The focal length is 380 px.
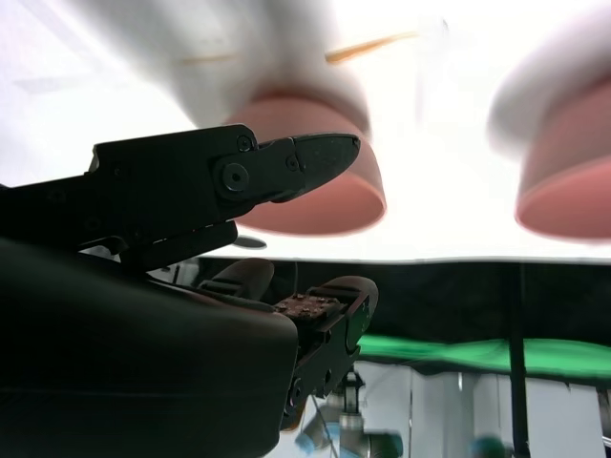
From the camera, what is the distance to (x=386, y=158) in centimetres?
28.8

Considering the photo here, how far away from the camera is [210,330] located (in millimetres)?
71

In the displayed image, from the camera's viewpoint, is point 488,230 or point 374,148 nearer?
point 374,148

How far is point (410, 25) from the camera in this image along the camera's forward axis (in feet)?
0.56

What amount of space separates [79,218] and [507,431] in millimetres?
2003

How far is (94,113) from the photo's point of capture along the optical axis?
0.885 ft

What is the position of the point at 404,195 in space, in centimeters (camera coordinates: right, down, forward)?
(8.9, -3.4, 34.8)

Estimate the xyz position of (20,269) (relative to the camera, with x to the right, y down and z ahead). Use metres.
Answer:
(-0.042, 0.006, 0.054)

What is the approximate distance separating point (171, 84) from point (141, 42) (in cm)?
3.3

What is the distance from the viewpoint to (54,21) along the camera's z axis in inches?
7.57

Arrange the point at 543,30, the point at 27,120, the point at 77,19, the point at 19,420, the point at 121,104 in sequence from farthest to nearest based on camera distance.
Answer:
the point at 27,120 → the point at 121,104 → the point at 77,19 → the point at 543,30 → the point at 19,420

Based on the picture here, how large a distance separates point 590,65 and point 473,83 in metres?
0.05

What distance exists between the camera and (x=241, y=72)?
0.21 metres

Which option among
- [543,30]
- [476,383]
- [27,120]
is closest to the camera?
[543,30]

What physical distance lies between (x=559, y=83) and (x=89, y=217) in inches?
8.89

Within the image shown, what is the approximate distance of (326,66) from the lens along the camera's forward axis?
7.93 inches

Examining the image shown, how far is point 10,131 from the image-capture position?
0.31m

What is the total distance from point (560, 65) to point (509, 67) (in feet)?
0.08

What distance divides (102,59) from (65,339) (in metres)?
0.21

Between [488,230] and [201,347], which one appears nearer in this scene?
[201,347]

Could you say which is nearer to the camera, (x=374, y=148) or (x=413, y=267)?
(x=374, y=148)

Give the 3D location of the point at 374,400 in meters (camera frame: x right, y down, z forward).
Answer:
(0.367, 0.926, 2.057)

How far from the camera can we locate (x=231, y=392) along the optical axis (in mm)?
74
